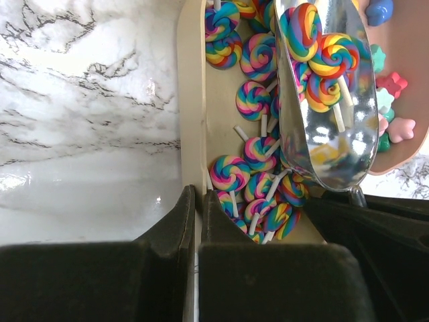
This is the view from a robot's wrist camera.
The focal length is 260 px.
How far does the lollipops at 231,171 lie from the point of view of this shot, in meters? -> 0.168
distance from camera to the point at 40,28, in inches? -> 5.0
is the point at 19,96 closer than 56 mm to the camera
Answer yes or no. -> No.
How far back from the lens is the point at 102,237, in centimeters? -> 16.0
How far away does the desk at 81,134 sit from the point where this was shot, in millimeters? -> 144
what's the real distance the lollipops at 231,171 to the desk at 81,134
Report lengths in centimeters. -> 9.0
